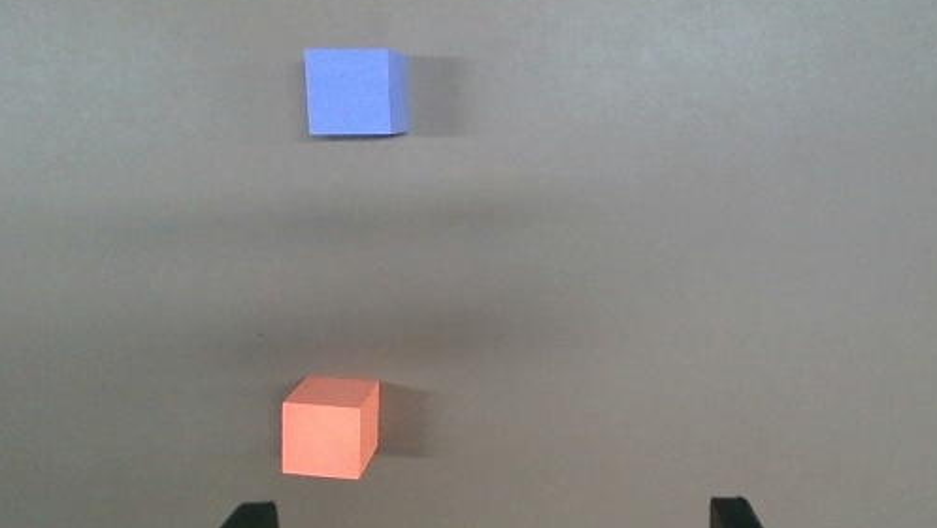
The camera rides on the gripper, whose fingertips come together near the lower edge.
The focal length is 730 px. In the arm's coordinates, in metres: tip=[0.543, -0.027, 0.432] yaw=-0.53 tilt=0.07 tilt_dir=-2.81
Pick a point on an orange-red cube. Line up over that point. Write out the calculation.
Orange-red cube: at (328, 430)
Where the gripper would land: (550, 228)
Offset right in the picture ≈ -0.172 m
Offset up in the picture ≈ -0.149 m
Picture right, in the arm's axes = (cos(yaw), sin(yaw)) = (cos(-0.53), sin(-0.53)) = (0.863, -0.506)
Picture up, in the arm's axes = (-sin(yaw), cos(yaw)) = (0.506, 0.863)
Move = offset right × picture right + offset up × picture up = -0.172 × (0.863, -0.506) + (-0.149) × (0.506, 0.863) = (-0.224, -0.042) m
Target = tip + move = (0.543, -0.027) + (-0.224, -0.042) = (0.319, -0.069) m
Distance to move = √((-0.224)² + (-0.042)²) = 0.228 m
Lined up to begin with (within 0.02 m)? 0.228 ≥ 0.02, so no
